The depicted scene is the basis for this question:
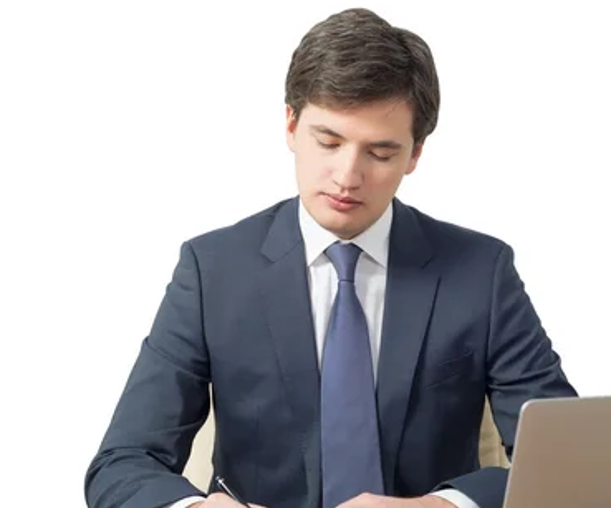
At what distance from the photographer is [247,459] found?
271 cm

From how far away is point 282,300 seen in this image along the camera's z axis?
2.66 m

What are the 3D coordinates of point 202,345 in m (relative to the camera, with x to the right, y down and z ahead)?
(-0.19, 0.17, 2.68)

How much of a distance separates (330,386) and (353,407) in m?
0.06

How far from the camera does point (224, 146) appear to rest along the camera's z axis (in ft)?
13.5

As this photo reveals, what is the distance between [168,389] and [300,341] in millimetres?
251

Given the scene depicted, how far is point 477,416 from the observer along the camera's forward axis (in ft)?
9.02

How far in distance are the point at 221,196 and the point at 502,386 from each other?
5.27ft

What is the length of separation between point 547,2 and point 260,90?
89 cm

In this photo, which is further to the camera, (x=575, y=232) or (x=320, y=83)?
(x=575, y=232)

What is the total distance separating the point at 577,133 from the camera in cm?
424

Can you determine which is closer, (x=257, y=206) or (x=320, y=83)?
(x=320, y=83)

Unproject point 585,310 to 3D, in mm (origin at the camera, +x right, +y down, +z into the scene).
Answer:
(826, 167, 4266)

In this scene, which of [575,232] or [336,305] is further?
[575,232]

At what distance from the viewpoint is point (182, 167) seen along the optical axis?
13.6 ft

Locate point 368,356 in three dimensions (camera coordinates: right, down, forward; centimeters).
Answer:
(11, 18, 262)

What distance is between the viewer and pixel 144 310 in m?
4.18

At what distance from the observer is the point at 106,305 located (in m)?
4.17

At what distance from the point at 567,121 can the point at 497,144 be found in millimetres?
228

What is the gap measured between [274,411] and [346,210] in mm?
415

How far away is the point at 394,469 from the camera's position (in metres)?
2.66
